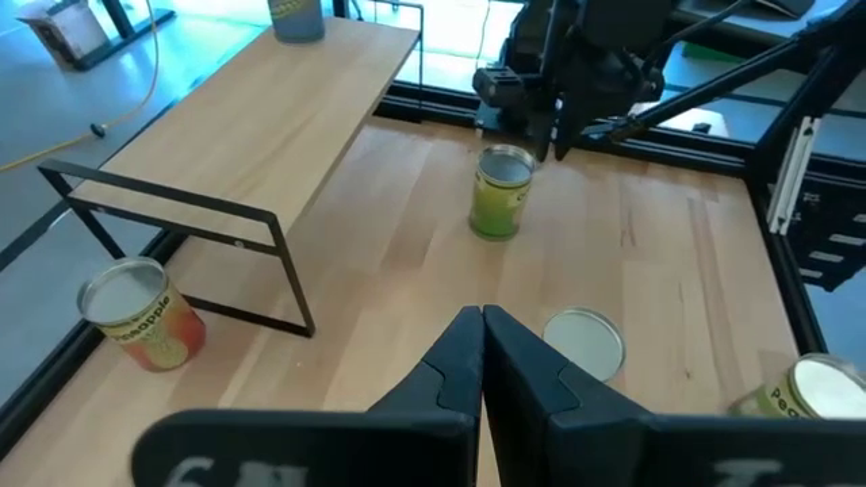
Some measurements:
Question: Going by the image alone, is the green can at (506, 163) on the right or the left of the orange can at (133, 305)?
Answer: right

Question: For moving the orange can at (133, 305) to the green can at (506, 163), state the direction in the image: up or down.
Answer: up

